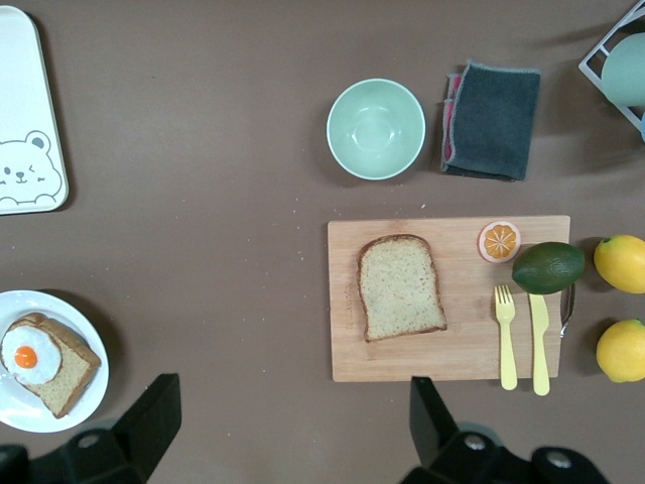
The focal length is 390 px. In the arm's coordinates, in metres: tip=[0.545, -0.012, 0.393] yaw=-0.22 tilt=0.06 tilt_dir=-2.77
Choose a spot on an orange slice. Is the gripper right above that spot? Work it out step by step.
Orange slice: at (500, 241)
Where the gripper would land: (327, 246)
Offset right in the picture ≈ 0.234 m
Offset up in the picture ≈ 0.005 m
Picture right, in the arm's axes = (cos(yaw), sin(yaw)) = (cos(-0.22), sin(-0.22)) = (0.976, -0.218)
Picture up, in the arm's axes = (-sin(yaw), cos(yaw)) = (0.218, 0.976)
Move = offset right × picture right + offset up × picture up = 0.234 × (0.976, -0.218) + 0.005 × (0.218, 0.976) = (0.229, -0.046) m
Goal = tip + move = (0.545, -0.012) + (0.229, -0.046) = (0.774, -0.058) m
Distance to move = √(0.229² + (-0.046)²) = 0.234 m
Lined up (within 0.02 m)? 0.234 ≥ 0.02, so no
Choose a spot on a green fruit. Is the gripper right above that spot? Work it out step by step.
Green fruit: at (547, 267)
Where the gripper would land: (327, 246)
Offset right in the picture ≈ 0.273 m
Offset up in the picture ≈ -0.020 m
Picture right, in the arm's axes = (cos(yaw), sin(yaw)) = (cos(-0.22), sin(-0.22)) = (0.976, -0.218)
Picture up, in the arm's axes = (-sin(yaw), cos(yaw)) = (0.218, 0.976)
Move = offset right × picture right + offset up × picture up = 0.273 × (0.976, -0.218) + (-0.020) × (0.218, 0.976) = (0.262, -0.079) m
Goal = tip + move = (0.545, -0.012) + (0.262, -0.079) = (0.807, -0.091) m
Distance to move = √(0.262² + (-0.079)²) = 0.274 m
Lined up (within 0.02 m)? 0.274 ≥ 0.02, so no
